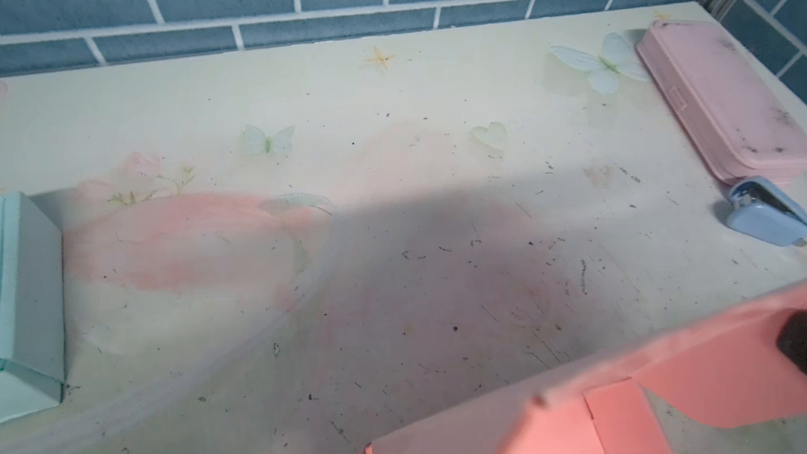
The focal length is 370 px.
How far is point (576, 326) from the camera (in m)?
0.27
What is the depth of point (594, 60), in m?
0.42
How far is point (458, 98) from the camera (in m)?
0.36
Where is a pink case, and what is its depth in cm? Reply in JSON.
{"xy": [750, 140], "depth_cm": 33.5}
